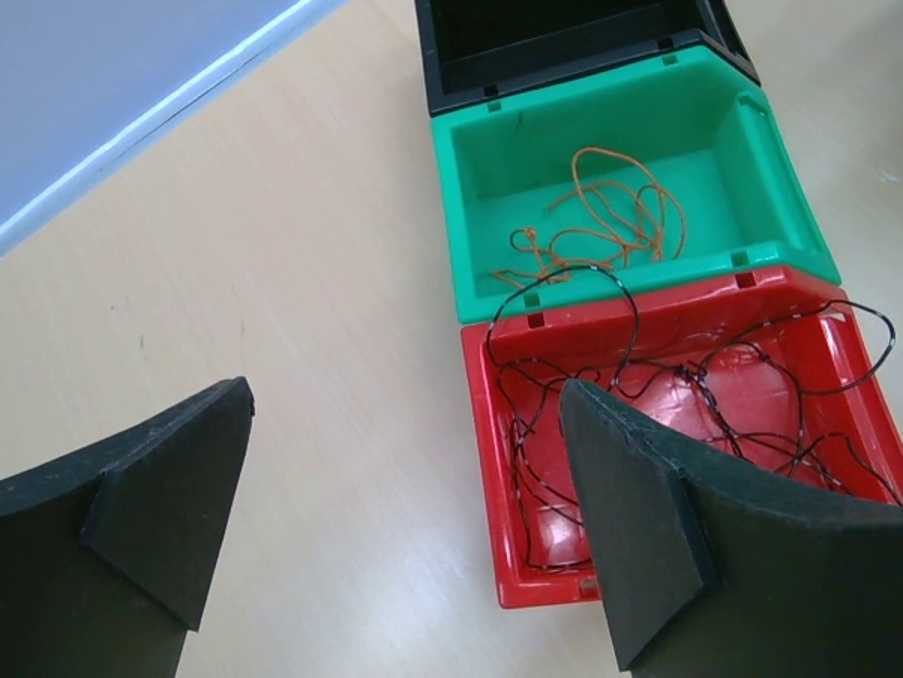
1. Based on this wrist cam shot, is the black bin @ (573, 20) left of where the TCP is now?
No
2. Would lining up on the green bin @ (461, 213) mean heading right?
Yes
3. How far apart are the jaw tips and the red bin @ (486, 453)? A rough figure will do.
Approximately 0.11 metres
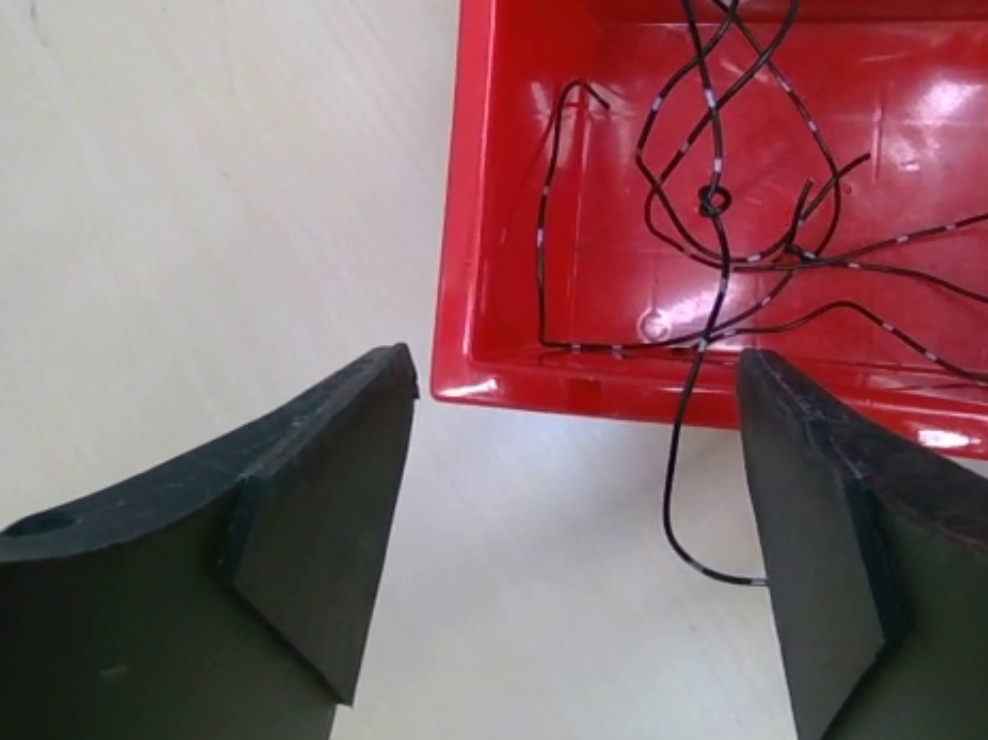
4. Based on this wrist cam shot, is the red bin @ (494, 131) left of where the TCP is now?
Yes
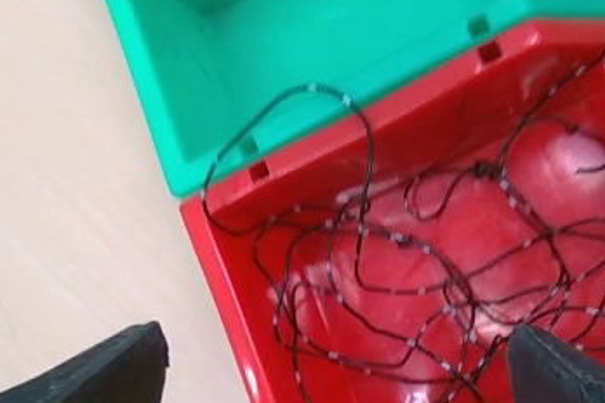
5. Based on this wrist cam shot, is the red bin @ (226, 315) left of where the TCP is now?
Yes
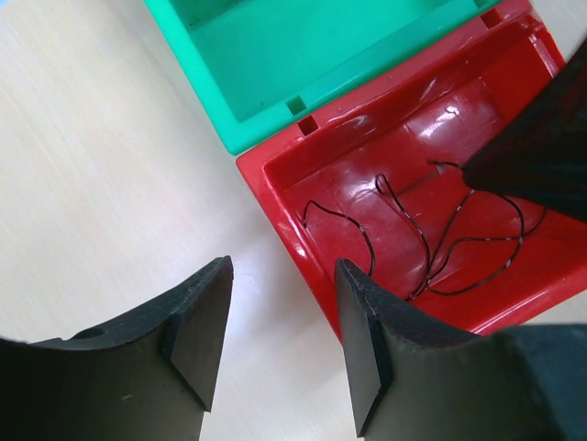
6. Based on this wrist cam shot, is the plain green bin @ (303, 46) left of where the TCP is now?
No
